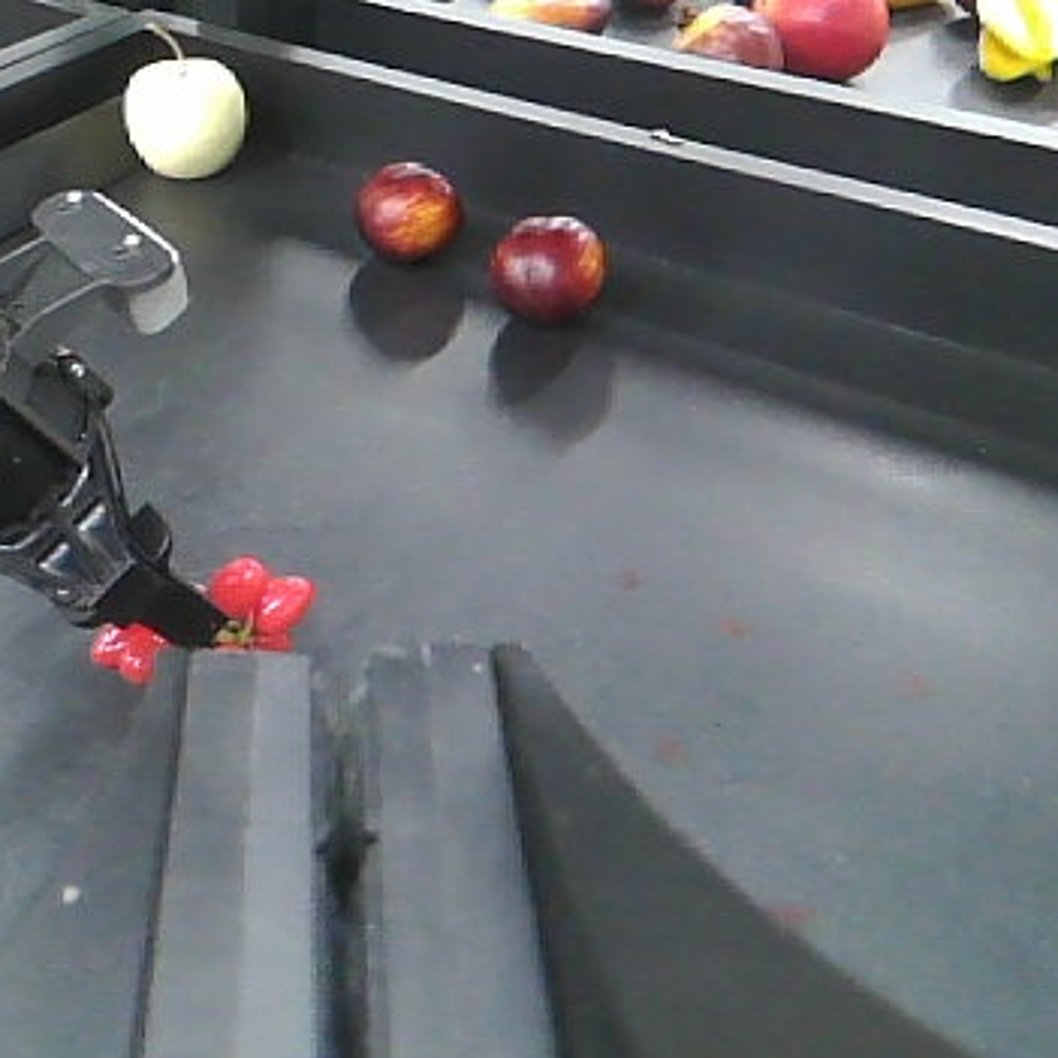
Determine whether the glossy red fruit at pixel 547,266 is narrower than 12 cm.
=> yep
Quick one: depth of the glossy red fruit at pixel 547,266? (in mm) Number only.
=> 801
